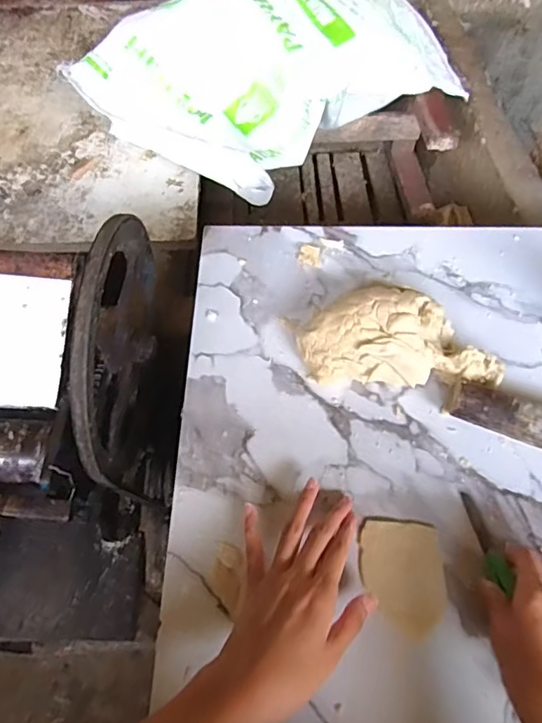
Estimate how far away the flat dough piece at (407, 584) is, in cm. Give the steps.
Edge pixels: (407, 519), (407, 636)
Physical size: about 9.0 cm
Size in pixels = 636 - 519 = 117 px
Focal length: about 540 px
Distance from the camera = focal length * physical size / size in pixels = 540 * 9.0 / 117 = 41.5 cm
